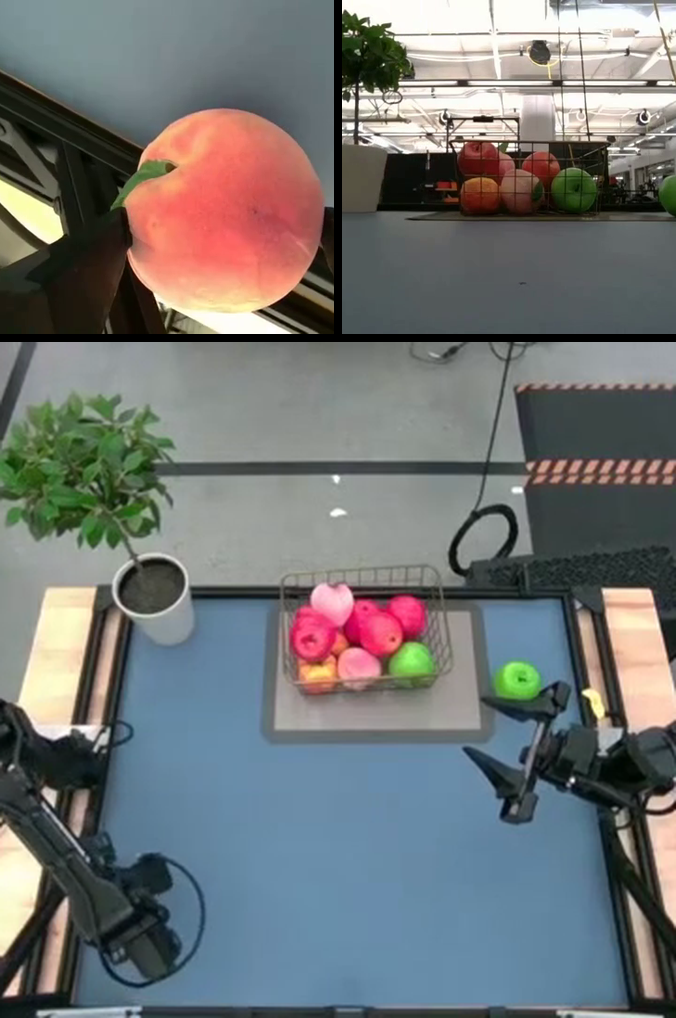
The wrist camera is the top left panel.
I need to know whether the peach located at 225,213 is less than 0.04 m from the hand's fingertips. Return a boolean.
True
